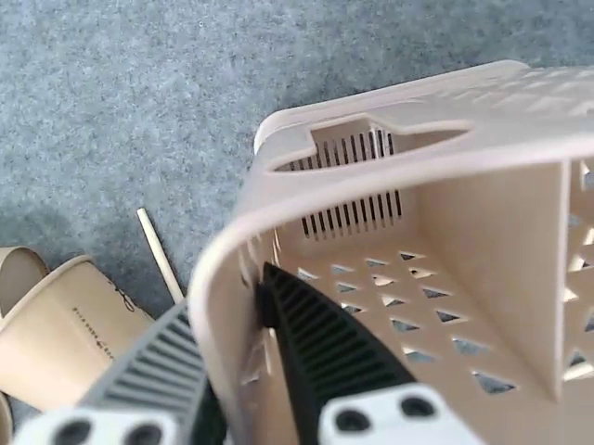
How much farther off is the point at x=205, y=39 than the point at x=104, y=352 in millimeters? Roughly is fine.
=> 57mm
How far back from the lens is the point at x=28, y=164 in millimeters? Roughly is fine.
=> 252mm
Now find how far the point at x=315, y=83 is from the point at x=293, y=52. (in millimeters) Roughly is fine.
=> 22mm
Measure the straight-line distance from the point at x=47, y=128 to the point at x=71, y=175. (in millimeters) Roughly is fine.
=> 32mm
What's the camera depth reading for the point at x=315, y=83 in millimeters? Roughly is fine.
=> 242mm
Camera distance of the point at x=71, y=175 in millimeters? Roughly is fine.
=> 250mm
